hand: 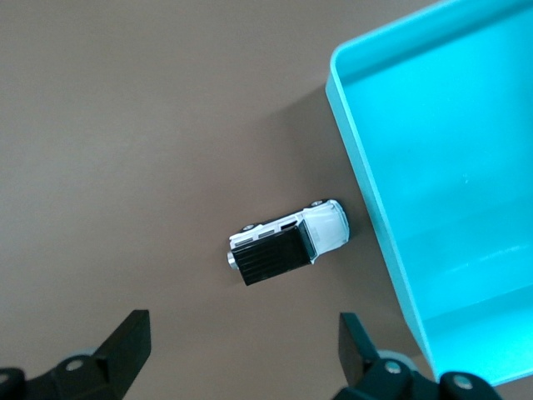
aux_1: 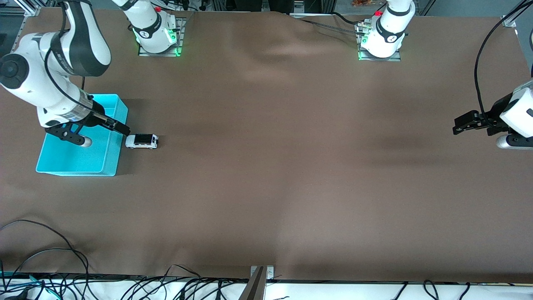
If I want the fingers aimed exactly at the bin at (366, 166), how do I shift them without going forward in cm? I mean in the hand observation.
right: 8.9 centimeters; up: 7.6 centimeters
